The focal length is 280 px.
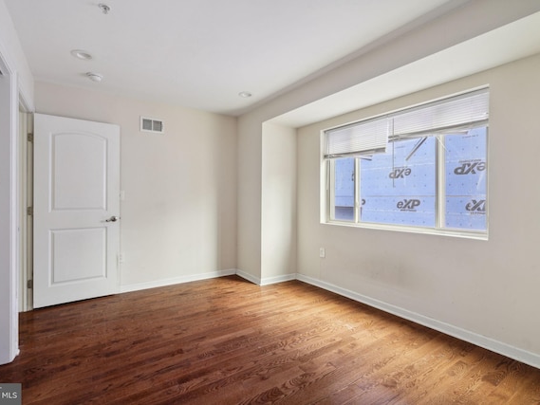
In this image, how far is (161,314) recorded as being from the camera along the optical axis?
9.44ft

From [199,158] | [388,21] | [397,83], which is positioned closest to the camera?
[388,21]

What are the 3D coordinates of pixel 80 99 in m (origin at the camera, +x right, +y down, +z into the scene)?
(-2.24, -1.22, 3.25)

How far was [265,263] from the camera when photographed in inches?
156

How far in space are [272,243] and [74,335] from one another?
245 cm

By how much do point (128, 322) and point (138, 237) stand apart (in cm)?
120

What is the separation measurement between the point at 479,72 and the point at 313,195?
217 cm

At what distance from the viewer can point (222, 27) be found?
214 centimetres

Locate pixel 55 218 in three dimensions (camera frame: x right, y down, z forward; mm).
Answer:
(-2363, 178, 3021)

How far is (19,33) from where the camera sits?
215 cm

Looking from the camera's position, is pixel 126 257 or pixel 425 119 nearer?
pixel 425 119

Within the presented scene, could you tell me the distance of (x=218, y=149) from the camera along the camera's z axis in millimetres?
4258

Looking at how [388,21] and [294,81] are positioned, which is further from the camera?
[294,81]

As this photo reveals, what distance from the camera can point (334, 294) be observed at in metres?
3.58

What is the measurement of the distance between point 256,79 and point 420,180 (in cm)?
201

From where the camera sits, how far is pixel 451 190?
105 inches

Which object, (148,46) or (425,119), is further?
(425,119)

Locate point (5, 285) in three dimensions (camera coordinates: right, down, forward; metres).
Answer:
(-1.87, 0.58, 1.92)

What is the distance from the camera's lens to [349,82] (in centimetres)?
266

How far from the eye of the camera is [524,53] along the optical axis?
2084mm

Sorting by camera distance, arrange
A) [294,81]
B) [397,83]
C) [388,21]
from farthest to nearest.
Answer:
[294,81]
[397,83]
[388,21]

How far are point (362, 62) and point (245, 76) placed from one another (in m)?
1.16

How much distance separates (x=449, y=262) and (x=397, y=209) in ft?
2.51
